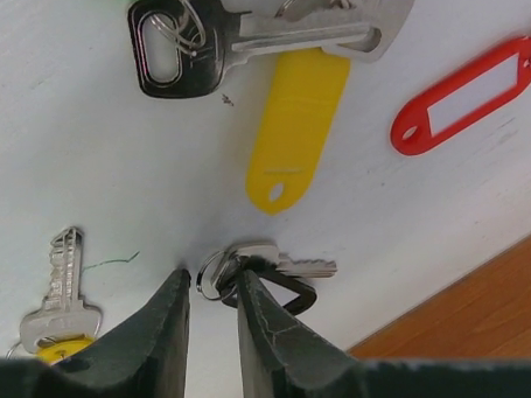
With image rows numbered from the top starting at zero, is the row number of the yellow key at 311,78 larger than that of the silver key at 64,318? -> no
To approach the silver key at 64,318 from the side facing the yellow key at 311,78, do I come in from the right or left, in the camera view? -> right
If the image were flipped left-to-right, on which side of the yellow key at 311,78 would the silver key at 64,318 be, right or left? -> right
